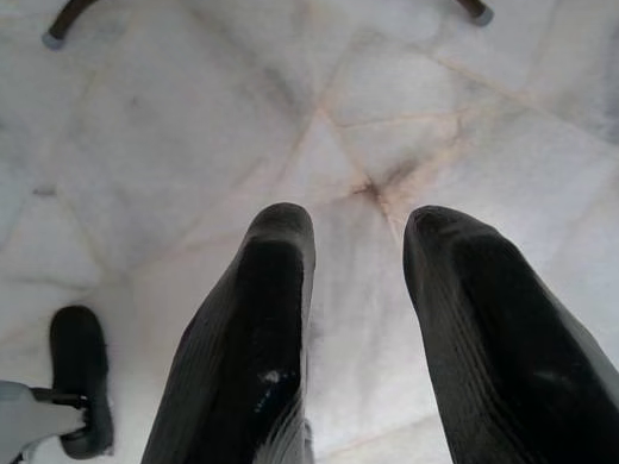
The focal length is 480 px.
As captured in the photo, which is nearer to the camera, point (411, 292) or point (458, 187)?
point (411, 292)

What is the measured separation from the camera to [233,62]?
696 millimetres

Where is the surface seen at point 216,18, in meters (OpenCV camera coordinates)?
(-0.140, -0.320, 0.703)

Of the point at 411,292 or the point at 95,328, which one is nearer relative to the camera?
the point at 411,292

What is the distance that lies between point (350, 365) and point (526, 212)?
0.330 m

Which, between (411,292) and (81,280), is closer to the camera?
(411,292)

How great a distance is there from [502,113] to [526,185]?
0.110m

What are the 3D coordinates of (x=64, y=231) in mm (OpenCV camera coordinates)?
(-346, -1, 651)

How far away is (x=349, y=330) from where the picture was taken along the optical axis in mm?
651

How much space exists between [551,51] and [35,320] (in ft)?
2.770

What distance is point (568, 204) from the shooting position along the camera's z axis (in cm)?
69.0

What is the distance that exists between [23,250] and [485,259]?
718mm

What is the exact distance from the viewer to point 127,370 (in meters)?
0.638

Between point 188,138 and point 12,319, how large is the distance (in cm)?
35.4

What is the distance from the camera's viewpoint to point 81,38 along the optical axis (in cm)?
69.1

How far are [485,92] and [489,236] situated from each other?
2.306 ft

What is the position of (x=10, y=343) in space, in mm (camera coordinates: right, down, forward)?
(-415, 155, 632)

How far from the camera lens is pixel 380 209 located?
0.674 meters

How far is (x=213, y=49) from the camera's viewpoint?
69.7cm

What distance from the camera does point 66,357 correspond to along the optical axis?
0.597 m

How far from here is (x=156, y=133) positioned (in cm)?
67.9
